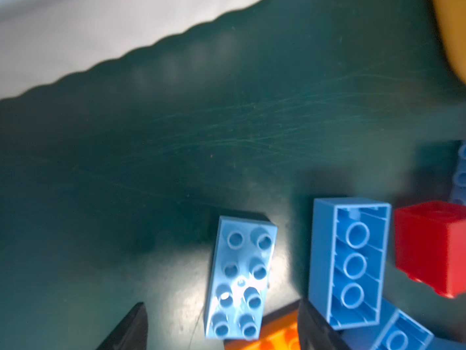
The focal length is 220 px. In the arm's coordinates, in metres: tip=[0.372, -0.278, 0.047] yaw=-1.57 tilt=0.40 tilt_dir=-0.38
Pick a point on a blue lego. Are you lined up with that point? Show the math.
Blue lego: at (349, 227)
Going straight down, the gripper lands at: (215, 272)
Offset right in the image ≈ 0.069 m
Offset up in the image ≈ 0.024 m
Image right, in the arm's axes = (cos(yaw), sin(yaw)) = (cos(-1.57), sin(-1.57)) = (0.001, -1.000)
Image up, in the arm's axes = (-sin(yaw), cos(yaw)) = (1.000, 0.001)
Move = offset right * image right + offset up * image up = 0.069 * (0.001, -1.000) + 0.024 * (1.000, 0.001) = (0.024, -0.069) m
Target = tip + move = (0.372, -0.278) + (0.024, -0.069) = (0.396, -0.347) m
Length of the move = sqrt(0.024^2 + (-0.069)^2) = 0.073 m
Lined up (within 0.02 m)? 0.073 >= 0.02, so no
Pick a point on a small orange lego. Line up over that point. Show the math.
Small orange lego: at (277, 346)
Going straight down, the gripper lands at: (215, 272)
Offset right in the image ≈ 0.037 m
Offset up in the image ≈ -0.046 m
Image right, in the arm's axes = (cos(yaw), sin(yaw)) = (cos(-1.57), sin(-1.57)) = (0.001, -1.000)
Image up, in the arm's axes = (-sin(yaw), cos(yaw)) = (1.000, 0.001)
Move = offset right * image right + offset up * image up = 0.037 * (0.001, -1.000) + (-0.046) * (1.000, 0.001) = (-0.046, -0.037) m
Target = tip + move = (0.372, -0.278) + (-0.046, -0.037) = (0.326, -0.315) m
Length of the move = sqrt((-0.046)^2 + (-0.037)^2) = 0.059 m
Lined up to begin with (within 0.02 m)? 0.059 >= 0.02, so no
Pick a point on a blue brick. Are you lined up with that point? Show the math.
Blue brick: at (398, 339)
Going straight down, the gripper lands at: (215, 272)
Offset right in the image ≈ 0.111 m
Offset up in the image ≈ -0.045 m
Image right, in the arm's axes = (cos(yaw), sin(yaw)) = (cos(-1.57), sin(-1.57)) = (0.001, -1.000)
Image up, in the arm's axes = (-sin(yaw), cos(yaw)) = (1.000, 0.001)
Move = offset right * image right + offset up * image up = 0.111 * (0.001, -1.000) + (-0.045) * (1.000, 0.001) = (-0.045, -0.111) m
Target = tip + move = (0.372, -0.278) + (-0.045, -0.111) = (0.327, -0.389) m
Length of the move = sqrt((-0.045)^2 + (-0.111)^2) = 0.120 m
Lined up (within 0.02 m)? 0.120 >= 0.02, so no
